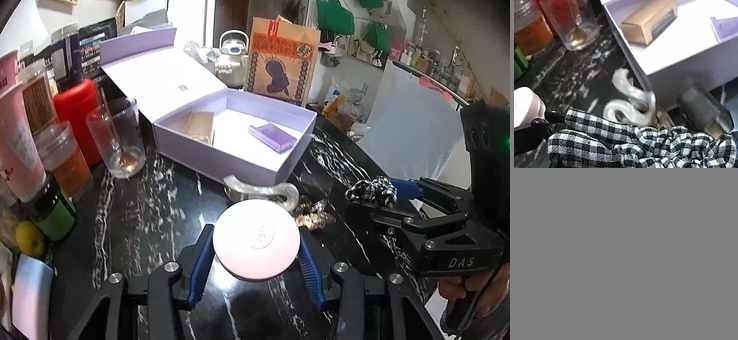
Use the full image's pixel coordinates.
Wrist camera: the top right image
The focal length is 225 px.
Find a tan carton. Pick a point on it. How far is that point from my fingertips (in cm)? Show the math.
Where the fingertips would meet: at (655, 133), depth ~ 12.9 cm
Tan carton: at (650, 19), depth ~ 33.4 cm
Ahead = object depth - fingertip depth = 33.4 - 12.9 = 20.5 cm
Right of the fingertips ~ -0.5 cm
Down from the fingertips ~ -11.4 cm
Distance = sqrt(ahead**2 + right**2 + down**2) = sqrt(20.5**2 + (-0.5)**2 + (-11.4)**2) = 23.5 cm
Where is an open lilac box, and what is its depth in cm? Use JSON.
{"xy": [730, 56], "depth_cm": 23.6}
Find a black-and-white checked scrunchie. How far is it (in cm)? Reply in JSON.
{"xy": [646, 160], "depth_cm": 9.4}
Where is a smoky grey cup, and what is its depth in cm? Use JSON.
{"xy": [703, 105], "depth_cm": 18.5}
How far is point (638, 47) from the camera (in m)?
0.347
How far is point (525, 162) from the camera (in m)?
0.229
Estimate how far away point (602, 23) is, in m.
0.454
